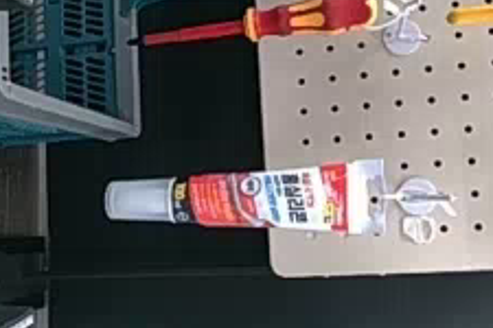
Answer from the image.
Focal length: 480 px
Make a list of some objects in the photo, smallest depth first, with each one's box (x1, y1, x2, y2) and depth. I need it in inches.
1. silicone sealant tube: [105, 160, 386, 234]; 13.4 in
2. white pegboard hook: [383, 177, 456, 216]; 16.4 in

